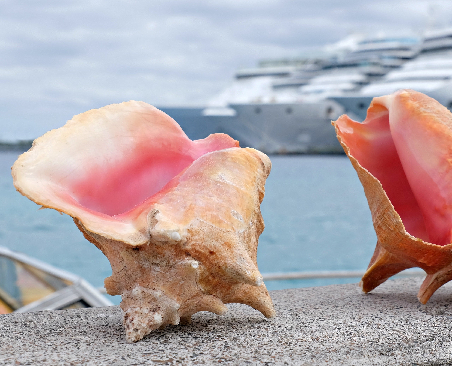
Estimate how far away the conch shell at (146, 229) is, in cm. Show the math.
Edges: (11, 175), (269, 175)
Real size ~ 19.8 cm
Size in the image = 269 - 11 = 258 px
Focal length ~ 1140 px
Depth = focal length * real size / size in the image = 1140 * 19.8 / 258 = 87.5 cm
